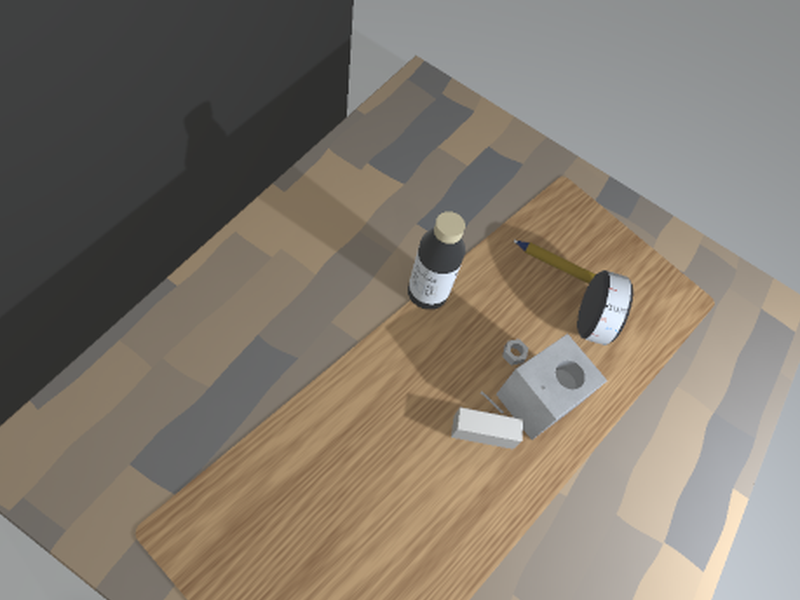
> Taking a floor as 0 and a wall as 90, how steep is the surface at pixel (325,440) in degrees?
0°
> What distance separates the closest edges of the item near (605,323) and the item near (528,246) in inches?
0.7 inches
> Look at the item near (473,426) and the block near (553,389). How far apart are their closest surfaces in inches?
0.3 inches
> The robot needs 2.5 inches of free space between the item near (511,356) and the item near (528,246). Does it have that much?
yes
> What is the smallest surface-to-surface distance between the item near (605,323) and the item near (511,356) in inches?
2.6 inches
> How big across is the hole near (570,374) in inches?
1.3 inches
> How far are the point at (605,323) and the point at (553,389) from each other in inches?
4.6 inches
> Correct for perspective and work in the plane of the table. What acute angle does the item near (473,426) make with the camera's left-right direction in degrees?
9°
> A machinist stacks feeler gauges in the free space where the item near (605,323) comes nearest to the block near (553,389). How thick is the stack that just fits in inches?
1.7 inches
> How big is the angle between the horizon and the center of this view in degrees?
60°
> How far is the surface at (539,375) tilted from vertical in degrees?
90°
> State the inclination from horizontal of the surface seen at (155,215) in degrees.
90°
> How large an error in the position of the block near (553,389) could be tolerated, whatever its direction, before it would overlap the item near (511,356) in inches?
0.5 inches
